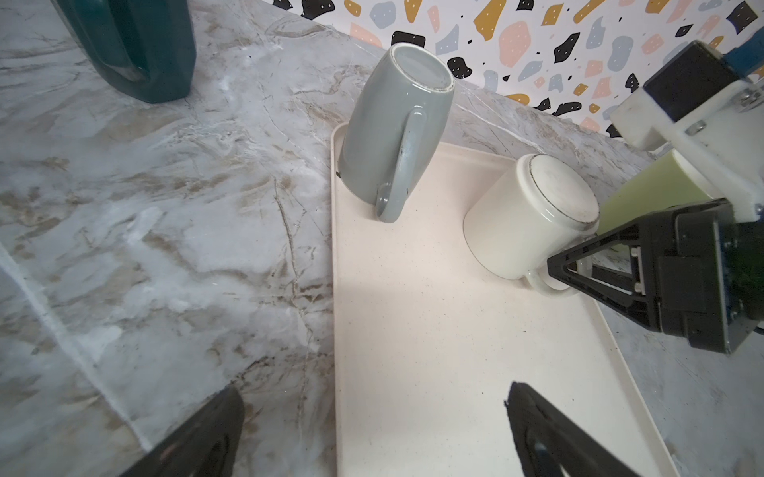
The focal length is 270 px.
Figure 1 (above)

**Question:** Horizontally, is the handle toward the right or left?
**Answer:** right

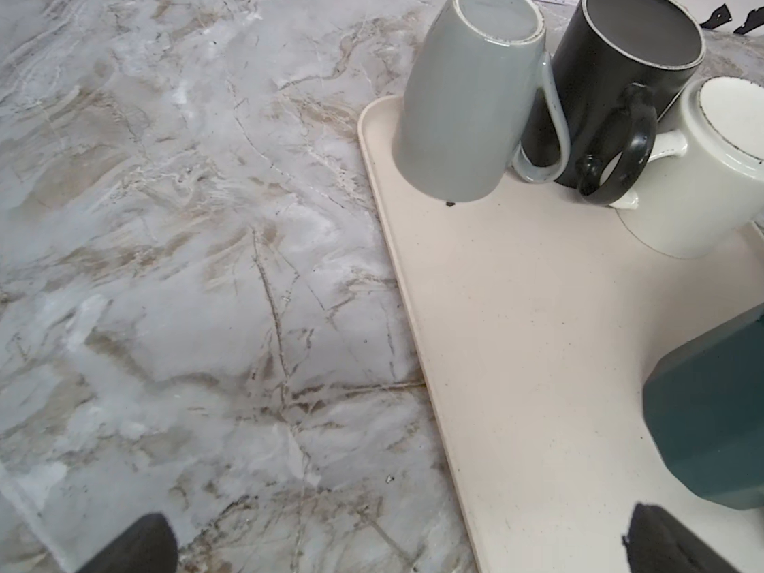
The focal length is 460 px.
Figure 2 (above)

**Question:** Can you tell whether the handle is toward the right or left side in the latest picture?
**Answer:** right

